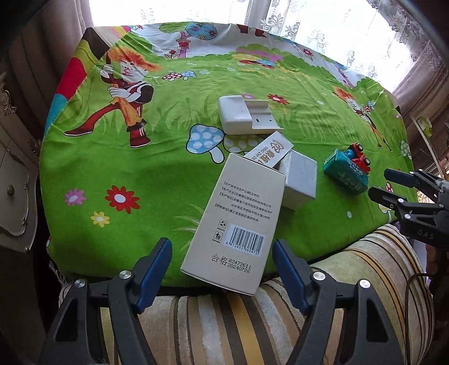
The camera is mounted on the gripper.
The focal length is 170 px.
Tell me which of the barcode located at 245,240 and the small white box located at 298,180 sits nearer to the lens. The barcode, it seems.
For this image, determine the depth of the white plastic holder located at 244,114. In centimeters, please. About 19.8 centimeters from the camera.
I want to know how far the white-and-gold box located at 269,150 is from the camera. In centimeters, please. The white-and-gold box located at 269,150 sits about 18.6 centimeters away.
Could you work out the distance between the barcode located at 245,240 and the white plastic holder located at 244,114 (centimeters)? Estimated: 15.6 centimeters.
